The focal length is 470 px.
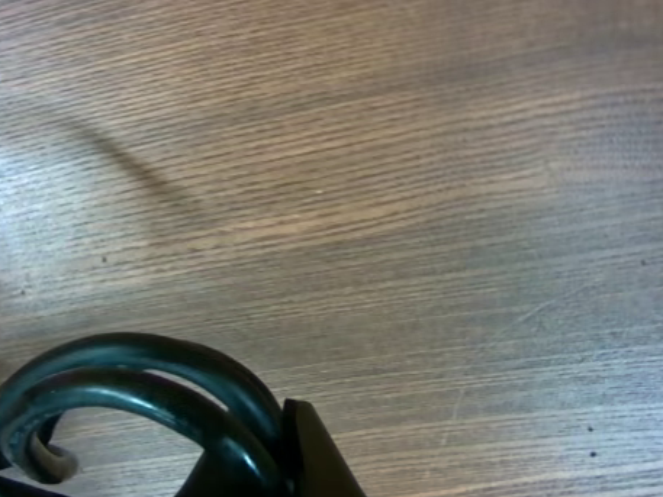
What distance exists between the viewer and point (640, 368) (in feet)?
0.67

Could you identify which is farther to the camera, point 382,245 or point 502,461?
point 502,461

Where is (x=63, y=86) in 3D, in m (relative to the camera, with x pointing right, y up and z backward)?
(-0.103, 0.063, -0.170)

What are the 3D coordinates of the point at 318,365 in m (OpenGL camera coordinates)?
(-0.006, -0.049, -0.196)

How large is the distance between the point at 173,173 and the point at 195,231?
24 millimetres

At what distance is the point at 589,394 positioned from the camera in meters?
0.20

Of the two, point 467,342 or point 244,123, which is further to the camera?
point 467,342

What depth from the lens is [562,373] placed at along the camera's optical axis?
0.665 ft

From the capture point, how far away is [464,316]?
0.643 feet

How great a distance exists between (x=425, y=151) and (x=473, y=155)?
0.02 metres

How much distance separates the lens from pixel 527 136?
18.4 cm

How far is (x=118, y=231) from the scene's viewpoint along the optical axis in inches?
7.12

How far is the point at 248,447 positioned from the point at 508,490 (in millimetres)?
183

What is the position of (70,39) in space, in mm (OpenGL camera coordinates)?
(-99, 79, -167)

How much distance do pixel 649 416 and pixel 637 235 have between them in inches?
3.02

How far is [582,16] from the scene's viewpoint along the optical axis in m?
0.18

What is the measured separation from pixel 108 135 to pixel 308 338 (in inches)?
4.47

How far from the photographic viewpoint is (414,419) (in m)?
0.20

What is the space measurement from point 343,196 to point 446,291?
0.184 feet

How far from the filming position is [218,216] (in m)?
0.18
